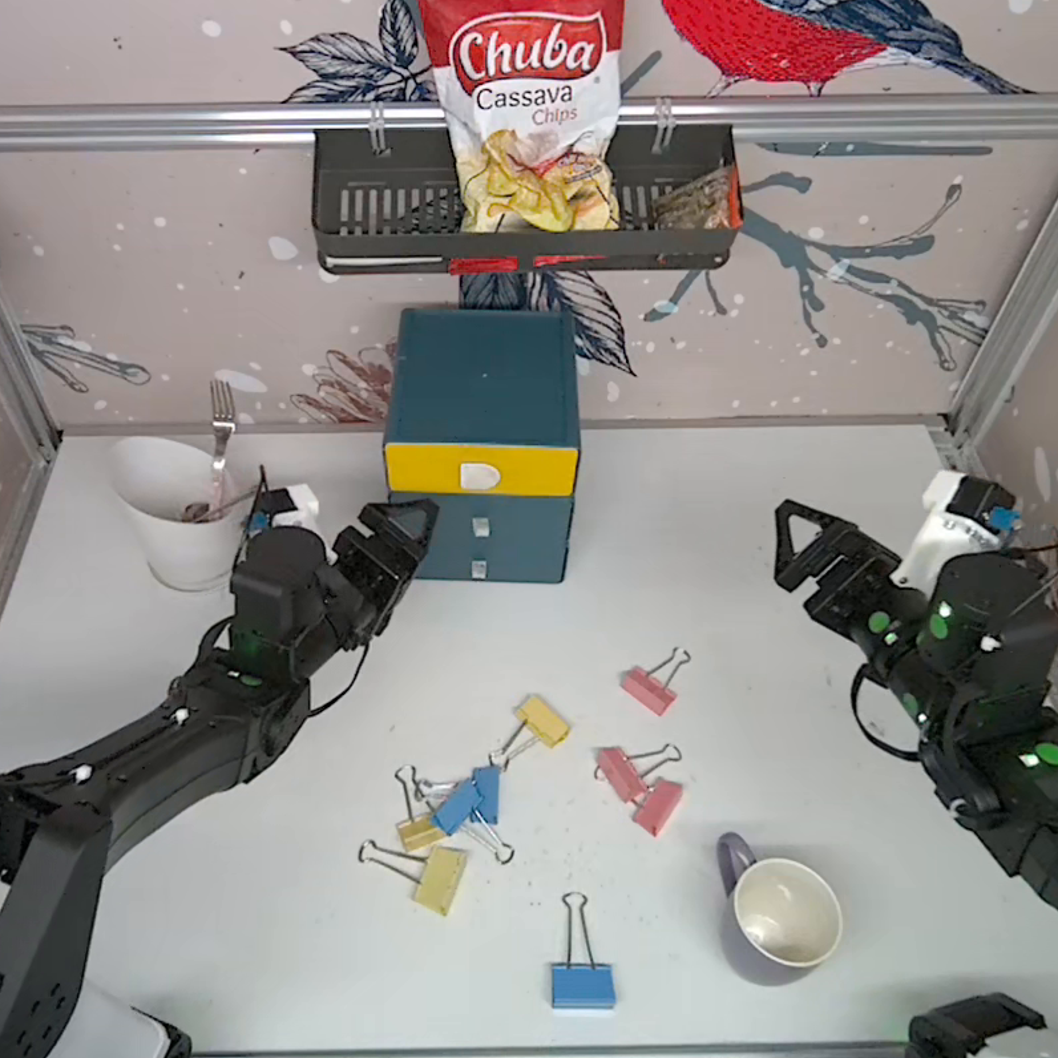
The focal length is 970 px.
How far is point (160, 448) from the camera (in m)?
1.025
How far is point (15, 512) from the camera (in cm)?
121.5
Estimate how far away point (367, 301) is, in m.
1.156
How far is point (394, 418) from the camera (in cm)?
93.7
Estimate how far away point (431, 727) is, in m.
0.964
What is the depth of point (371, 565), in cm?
77.4
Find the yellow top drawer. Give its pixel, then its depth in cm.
(406, 468), 93.2 cm
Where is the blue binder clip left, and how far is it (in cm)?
(464, 796), 90.5 cm
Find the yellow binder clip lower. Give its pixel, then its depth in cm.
(440, 876), 85.9 cm
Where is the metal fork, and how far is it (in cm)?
(223, 394), 103.4 cm
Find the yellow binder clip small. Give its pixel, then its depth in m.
(418, 827), 0.901 m
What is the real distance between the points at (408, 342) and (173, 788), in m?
0.567
